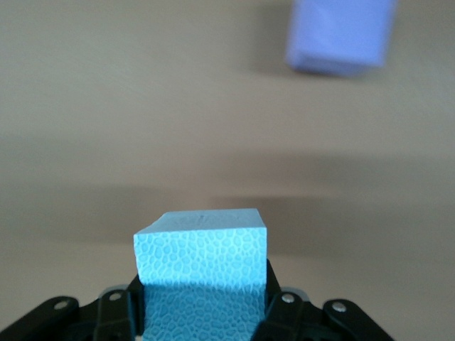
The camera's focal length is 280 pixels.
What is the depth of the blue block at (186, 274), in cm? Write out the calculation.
Real size ≈ 5.6 cm
Edge pixels: (138, 274), (266, 274)
Size in the image = 266 - 138 = 128 px
Distance = focal length × real size / size in the image = 280 × 5.6 / 128 = 12.2 cm
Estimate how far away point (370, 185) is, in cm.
27.4
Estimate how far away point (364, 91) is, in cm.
25.6
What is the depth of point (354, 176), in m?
0.27
